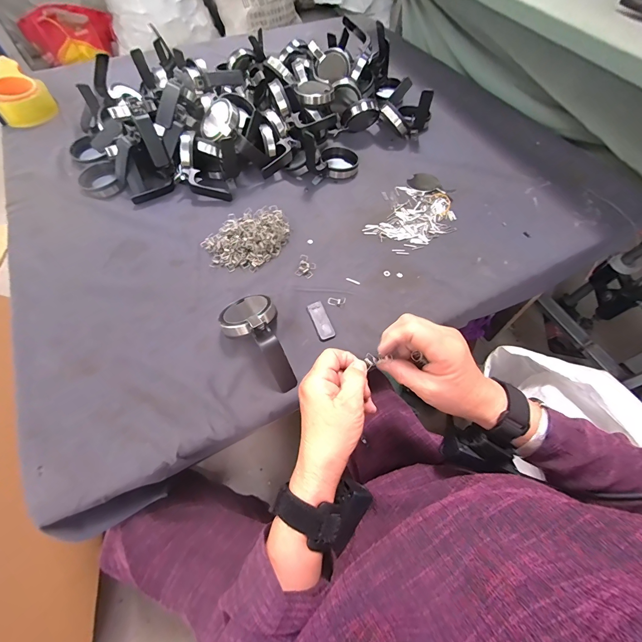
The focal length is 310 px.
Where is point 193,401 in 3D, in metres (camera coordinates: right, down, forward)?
(-0.147, 0.093, 0.360)

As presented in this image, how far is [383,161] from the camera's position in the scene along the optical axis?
58.0 centimetres

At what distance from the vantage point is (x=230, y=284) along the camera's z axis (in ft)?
1.452

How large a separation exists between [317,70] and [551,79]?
0.437 m

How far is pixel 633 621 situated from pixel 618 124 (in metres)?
0.695

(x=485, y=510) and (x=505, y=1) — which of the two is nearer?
(x=485, y=510)

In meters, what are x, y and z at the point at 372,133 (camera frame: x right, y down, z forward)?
(0.104, -0.384, 0.638)

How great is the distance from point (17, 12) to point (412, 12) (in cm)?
208.8

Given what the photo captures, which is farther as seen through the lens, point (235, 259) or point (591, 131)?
point (591, 131)

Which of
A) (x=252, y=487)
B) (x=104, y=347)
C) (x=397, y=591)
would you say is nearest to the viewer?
(x=397, y=591)

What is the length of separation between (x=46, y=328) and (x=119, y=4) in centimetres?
199.7

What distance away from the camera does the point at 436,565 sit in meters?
0.216

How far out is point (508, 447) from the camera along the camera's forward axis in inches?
11.85

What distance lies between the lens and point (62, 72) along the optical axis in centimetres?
73.9

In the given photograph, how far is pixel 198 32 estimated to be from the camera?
1.645 meters

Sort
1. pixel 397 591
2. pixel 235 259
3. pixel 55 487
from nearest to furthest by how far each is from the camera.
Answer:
pixel 397 591 < pixel 55 487 < pixel 235 259

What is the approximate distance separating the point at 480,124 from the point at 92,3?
222.7 centimetres

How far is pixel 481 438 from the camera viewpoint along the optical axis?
296mm

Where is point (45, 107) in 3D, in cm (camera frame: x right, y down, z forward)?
(-56.2, -43.6, 63.8)

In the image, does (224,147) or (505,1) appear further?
(505,1)

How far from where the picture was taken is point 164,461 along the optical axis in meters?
0.332

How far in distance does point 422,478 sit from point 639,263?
2.975 ft

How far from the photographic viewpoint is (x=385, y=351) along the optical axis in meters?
0.298
